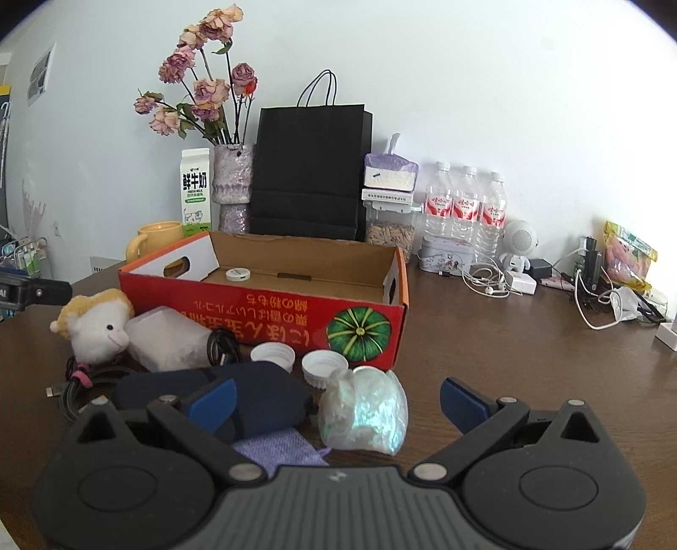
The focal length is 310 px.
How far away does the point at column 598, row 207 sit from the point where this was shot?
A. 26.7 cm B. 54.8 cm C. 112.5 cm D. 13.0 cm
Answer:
B.
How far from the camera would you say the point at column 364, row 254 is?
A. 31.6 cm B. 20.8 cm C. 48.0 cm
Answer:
C.
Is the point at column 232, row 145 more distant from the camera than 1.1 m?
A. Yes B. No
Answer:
B.
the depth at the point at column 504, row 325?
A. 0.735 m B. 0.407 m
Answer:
B.
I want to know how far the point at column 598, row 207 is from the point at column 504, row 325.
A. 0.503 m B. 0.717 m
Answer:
A.
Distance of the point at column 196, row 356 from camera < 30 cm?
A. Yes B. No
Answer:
A.
